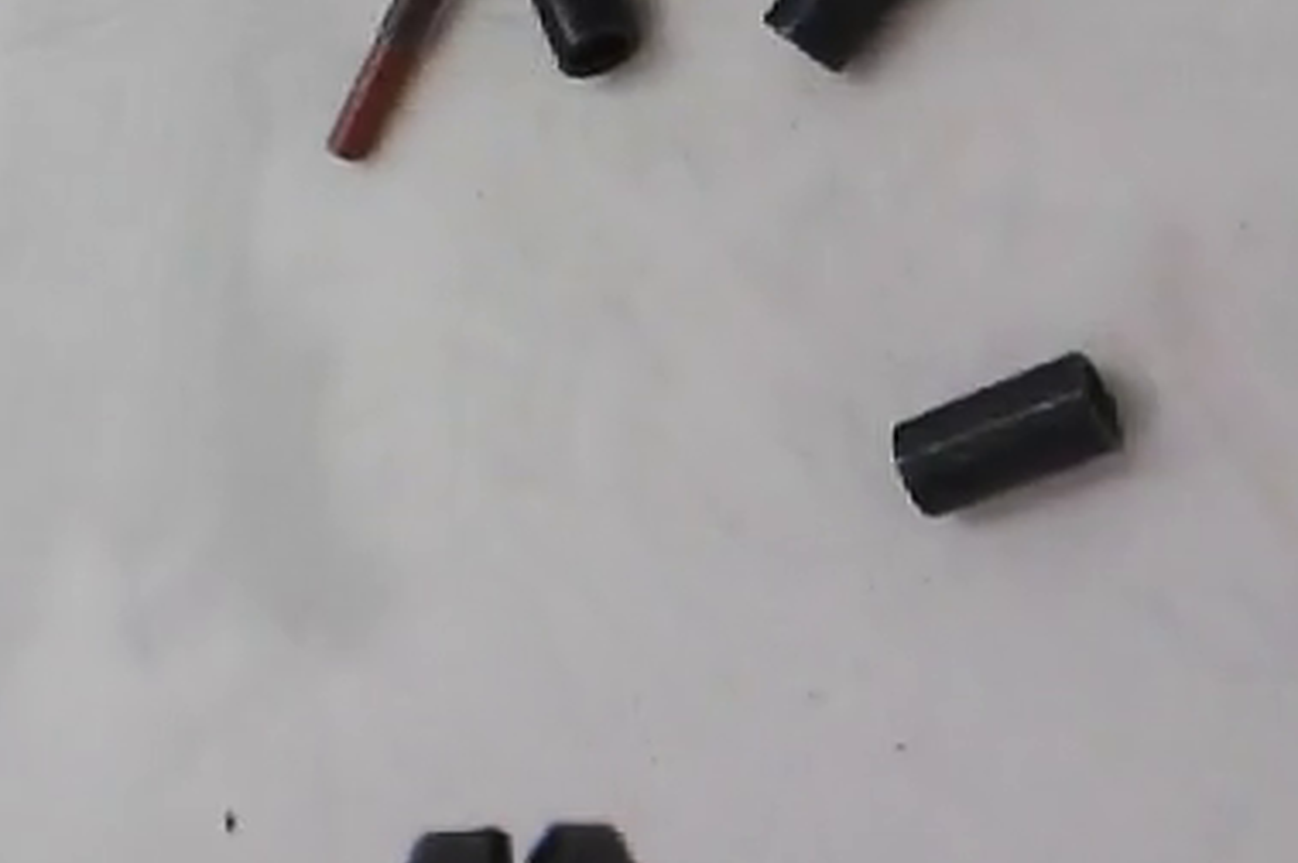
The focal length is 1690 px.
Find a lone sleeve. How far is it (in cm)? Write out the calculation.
Position in the image: (1005, 436)
Edge pixels: (902, 478), (1112, 394)
Size in the image = sqrt((1112 - 902)^2 + (478 - 394)^2) = 226 px
Physical size ≈ 3.6 cm
Depth = focal length * physical size / size in the image = 1690 * 3.6 / 226 = 26.9 cm
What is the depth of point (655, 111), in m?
0.336
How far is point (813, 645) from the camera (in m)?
0.311
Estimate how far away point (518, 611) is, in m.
0.347
